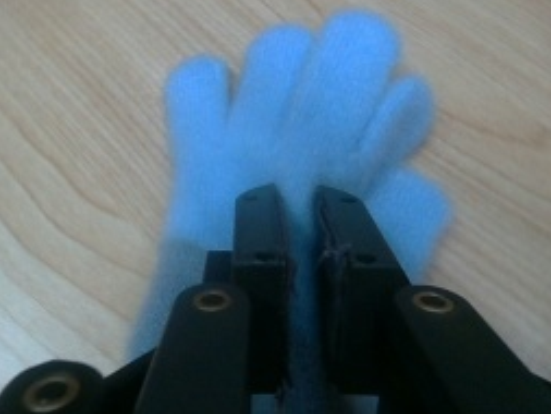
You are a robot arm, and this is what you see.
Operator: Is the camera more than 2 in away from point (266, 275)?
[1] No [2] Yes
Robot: [2] Yes
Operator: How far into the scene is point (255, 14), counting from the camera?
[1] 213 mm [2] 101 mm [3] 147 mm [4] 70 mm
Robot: [3] 147 mm
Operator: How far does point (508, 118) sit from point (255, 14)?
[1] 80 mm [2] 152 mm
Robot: [1] 80 mm
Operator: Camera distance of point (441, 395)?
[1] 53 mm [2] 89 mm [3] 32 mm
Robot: [1] 53 mm
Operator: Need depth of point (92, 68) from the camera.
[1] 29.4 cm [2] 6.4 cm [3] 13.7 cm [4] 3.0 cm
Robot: [3] 13.7 cm
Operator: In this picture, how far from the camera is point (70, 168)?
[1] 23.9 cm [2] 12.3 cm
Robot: [2] 12.3 cm
